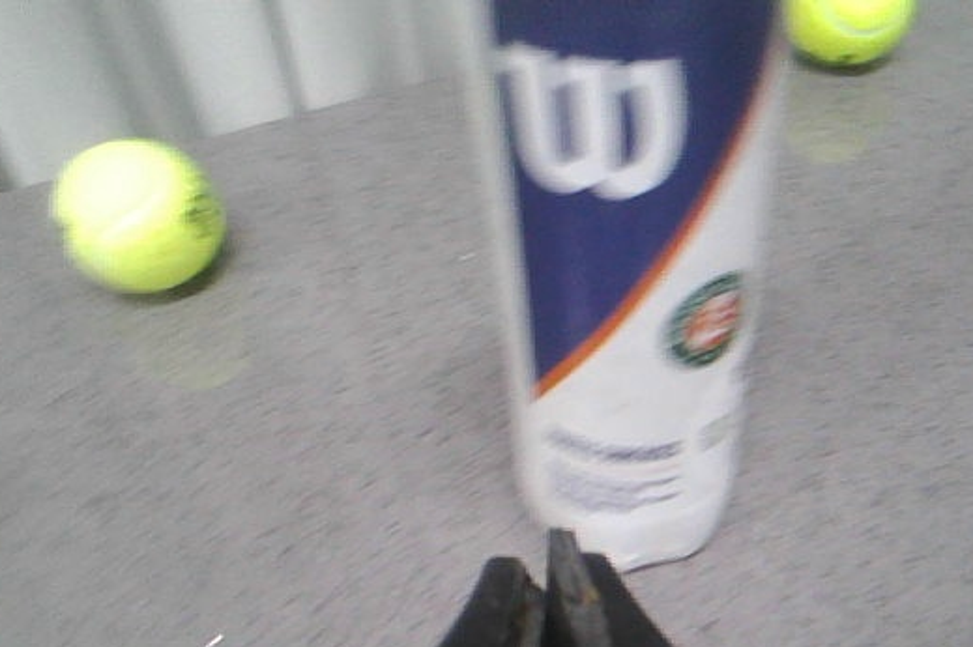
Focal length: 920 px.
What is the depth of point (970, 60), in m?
0.507
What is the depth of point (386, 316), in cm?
40.8
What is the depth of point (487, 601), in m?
0.102
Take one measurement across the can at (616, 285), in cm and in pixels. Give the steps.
Actual size ≈ 6.5 cm
Edge pixels: (500, 285), (758, 285)
Size in pixels = 758 − 500 = 258 px
